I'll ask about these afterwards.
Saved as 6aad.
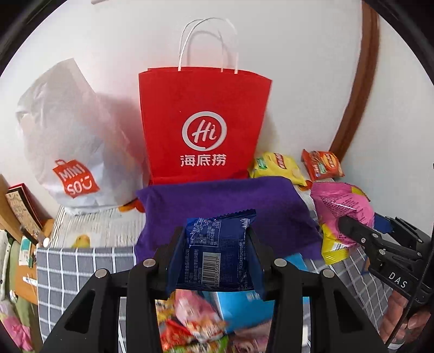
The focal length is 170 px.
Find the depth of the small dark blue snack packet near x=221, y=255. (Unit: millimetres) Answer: 99 mm.
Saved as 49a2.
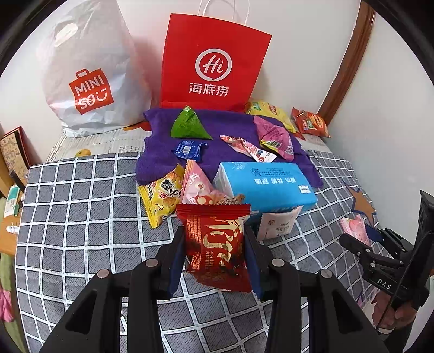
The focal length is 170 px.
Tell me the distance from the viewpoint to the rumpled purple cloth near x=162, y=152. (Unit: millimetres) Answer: 250 mm.
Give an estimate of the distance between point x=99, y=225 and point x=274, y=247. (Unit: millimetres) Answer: 262 mm.
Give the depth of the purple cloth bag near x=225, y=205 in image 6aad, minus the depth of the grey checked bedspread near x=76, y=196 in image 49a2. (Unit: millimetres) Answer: 166 mm.
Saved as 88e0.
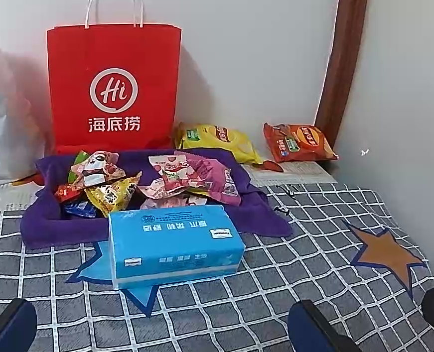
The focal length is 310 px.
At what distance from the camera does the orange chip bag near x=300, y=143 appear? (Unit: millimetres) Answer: 752 mm.
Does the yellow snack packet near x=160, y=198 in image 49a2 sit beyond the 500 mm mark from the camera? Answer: No.
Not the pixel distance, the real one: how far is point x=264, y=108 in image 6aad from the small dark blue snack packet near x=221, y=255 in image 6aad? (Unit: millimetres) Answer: 280 mm.
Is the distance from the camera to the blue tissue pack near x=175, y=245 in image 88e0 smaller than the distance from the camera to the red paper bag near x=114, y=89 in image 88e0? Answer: Yes.
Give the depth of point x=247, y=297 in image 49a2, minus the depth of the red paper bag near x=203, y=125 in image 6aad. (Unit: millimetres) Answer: -115 mm.
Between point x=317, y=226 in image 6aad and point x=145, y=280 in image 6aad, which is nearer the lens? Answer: Point x=145, y=280 in image 6aad.
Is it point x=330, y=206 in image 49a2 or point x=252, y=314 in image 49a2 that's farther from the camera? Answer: Point x=330, y=206 in image 49a2.
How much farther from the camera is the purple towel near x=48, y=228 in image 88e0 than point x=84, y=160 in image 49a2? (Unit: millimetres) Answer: 114 mm.
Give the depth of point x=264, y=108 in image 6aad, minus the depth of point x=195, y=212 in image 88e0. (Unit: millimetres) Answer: -109 mm.
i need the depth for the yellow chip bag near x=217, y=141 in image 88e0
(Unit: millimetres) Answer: 661 mm.
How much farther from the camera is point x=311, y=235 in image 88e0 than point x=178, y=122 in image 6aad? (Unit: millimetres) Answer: 207 mm.
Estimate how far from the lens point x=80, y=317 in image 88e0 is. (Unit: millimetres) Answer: 284 mm.
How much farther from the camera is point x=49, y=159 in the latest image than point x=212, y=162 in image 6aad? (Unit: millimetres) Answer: 138 mm.
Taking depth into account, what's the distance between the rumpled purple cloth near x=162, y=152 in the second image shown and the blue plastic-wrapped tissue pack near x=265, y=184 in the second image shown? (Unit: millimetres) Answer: 163 mm.
